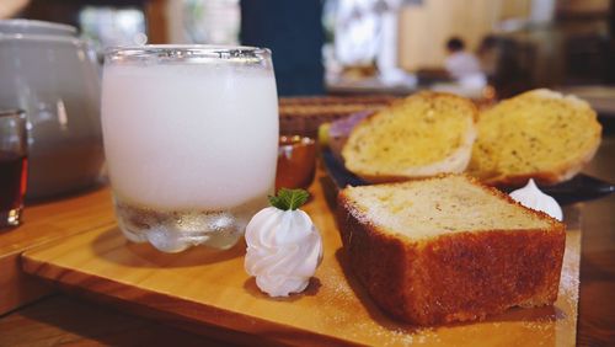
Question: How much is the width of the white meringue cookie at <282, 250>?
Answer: 29 mm

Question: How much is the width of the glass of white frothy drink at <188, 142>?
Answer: 75 mm

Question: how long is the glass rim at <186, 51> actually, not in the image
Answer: 70 mm

